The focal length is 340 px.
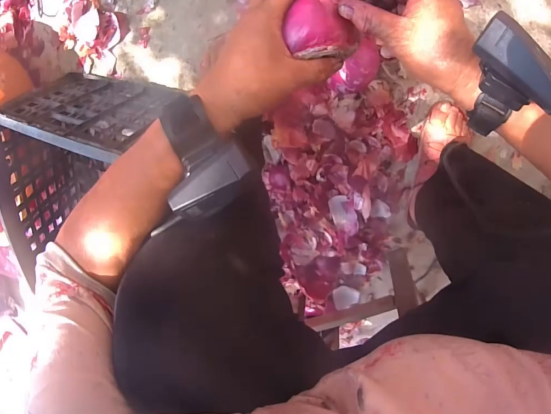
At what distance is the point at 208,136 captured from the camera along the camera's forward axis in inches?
9.77

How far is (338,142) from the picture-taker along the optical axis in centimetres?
55.8

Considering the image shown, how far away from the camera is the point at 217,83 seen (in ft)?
0.80

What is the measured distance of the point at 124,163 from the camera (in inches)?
9.99

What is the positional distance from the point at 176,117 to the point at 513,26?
244 mm

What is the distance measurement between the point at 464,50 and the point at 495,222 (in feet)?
0.58

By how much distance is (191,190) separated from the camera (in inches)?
9.48

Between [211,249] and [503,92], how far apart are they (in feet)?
0.76

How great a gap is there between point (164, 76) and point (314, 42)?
1.384ft

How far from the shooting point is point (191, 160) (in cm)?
25.2

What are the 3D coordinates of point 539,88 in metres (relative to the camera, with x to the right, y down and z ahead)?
(0.158, -0.069, 0.148)

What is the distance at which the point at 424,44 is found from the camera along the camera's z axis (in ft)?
0.64

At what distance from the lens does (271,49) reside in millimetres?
236

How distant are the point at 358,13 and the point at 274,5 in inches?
2.60

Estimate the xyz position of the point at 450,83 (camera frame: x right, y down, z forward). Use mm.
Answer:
(121, -85, 201)

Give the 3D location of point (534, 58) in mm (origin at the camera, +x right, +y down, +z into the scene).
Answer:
(153, -87, 143)

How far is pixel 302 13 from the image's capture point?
233 millimetres
